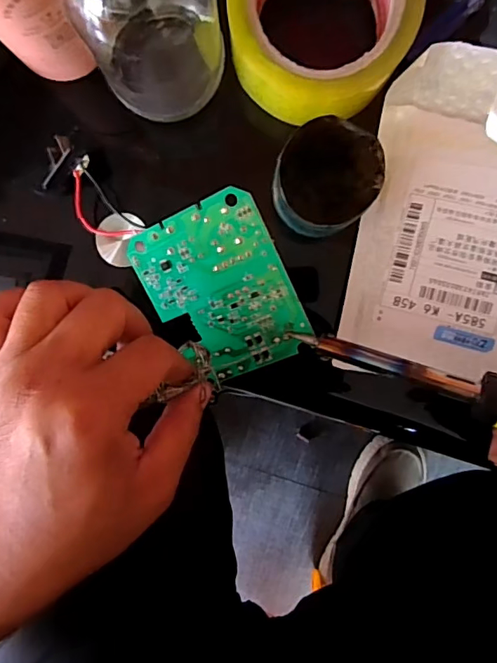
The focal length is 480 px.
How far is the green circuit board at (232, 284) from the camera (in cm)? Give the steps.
Edges: (181, 210), (259, 368)
Physical size ~ 10.2 cm
Apparent size = sqrt((259 - 181)**2 + (368 - 210)**2) = 176 px
Distance = focal length * physical size / apparent size = 480 * 10.2 / 176 = 27.8 cm
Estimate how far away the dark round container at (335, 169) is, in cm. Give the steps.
Edges: (327, 116), (327, 237)
Physical size ~ 7.1 cm
Apparent size = 237 - 116 = 121 px
Distance = focal length * physical size / apparent size = 480 * 7.1 / 121 = 28.2 cm
